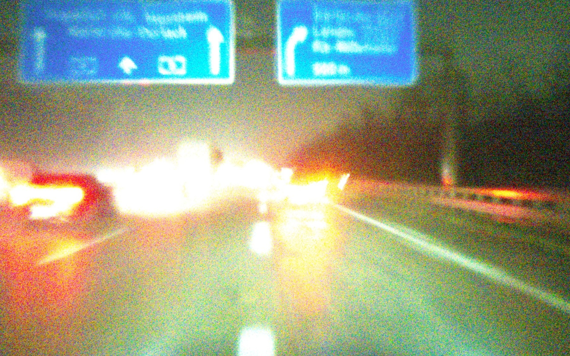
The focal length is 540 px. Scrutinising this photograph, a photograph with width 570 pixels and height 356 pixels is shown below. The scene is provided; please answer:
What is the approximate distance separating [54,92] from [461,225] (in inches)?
686

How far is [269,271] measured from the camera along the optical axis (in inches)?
346

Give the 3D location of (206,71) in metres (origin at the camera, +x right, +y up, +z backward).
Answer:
(-3.39, 4.41, -23.41)

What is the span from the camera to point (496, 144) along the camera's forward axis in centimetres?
2791

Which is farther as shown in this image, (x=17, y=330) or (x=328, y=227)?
(x=328, y=227)

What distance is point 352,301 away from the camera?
672 cm

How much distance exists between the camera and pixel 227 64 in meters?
23.5

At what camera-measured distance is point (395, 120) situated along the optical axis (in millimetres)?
23901

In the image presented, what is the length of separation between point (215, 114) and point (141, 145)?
3.47 m

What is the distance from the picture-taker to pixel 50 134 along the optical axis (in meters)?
23.4

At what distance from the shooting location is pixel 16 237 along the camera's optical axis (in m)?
12.5

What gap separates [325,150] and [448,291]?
1684 centimetres

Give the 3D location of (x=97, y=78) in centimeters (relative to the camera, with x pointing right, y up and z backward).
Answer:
(-807, 409, -2322)

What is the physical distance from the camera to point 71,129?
23324mm

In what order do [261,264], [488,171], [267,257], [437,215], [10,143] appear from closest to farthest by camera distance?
[261,264] → [267,257] → [437,215] → [10,143] → [488,171]

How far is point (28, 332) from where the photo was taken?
5288 millimetres

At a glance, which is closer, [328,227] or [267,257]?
[267,257]

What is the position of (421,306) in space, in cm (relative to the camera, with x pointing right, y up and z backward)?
(166, -149, -653)

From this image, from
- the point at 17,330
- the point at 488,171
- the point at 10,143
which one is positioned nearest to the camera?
the point at 17,330

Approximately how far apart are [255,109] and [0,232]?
43.0 feet

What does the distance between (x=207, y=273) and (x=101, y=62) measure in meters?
17.3

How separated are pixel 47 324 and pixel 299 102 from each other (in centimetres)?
1903

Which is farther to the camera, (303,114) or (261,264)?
(303,114)
